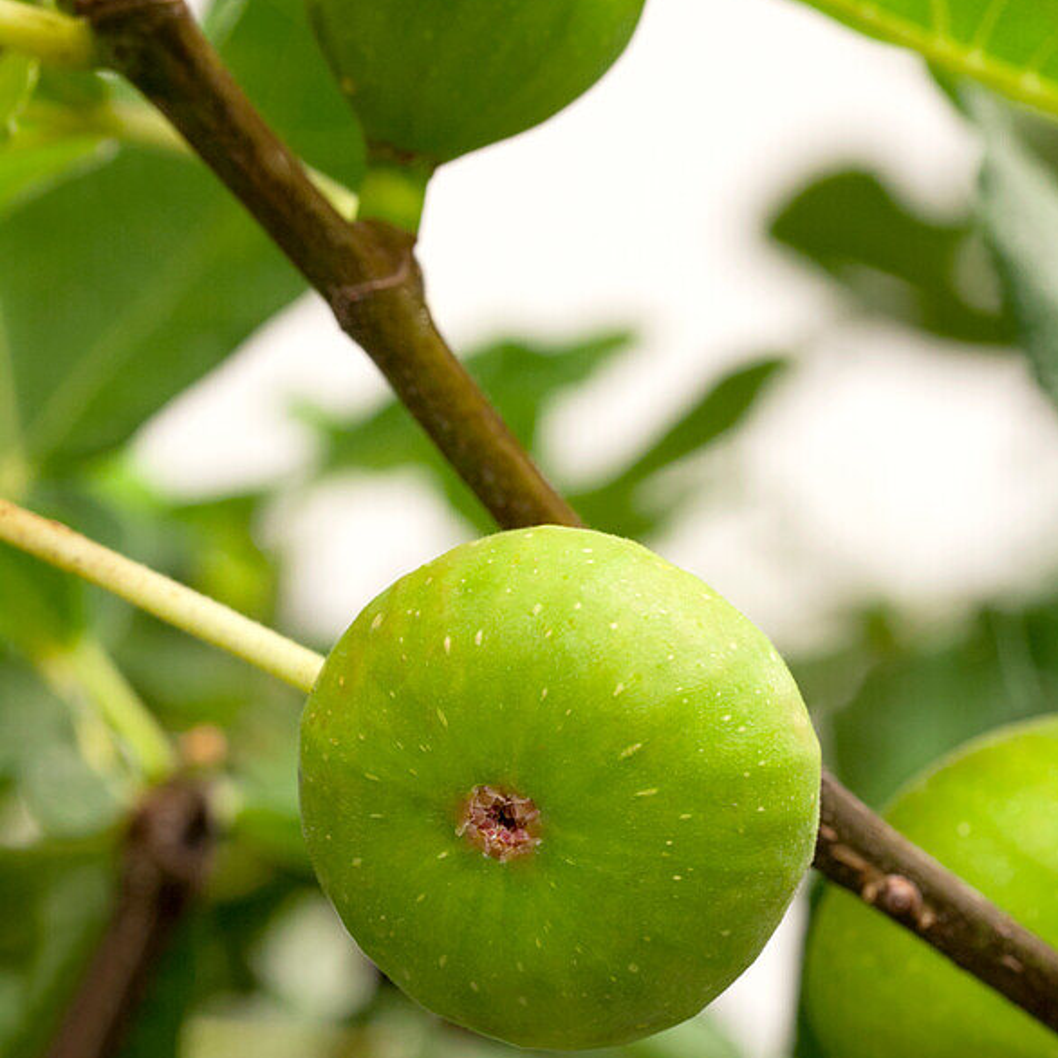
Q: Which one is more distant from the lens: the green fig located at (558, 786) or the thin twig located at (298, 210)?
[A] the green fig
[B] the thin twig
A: B
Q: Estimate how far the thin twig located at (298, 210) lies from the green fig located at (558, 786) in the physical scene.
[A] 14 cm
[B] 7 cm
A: B
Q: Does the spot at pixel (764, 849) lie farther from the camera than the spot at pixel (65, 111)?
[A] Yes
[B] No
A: B
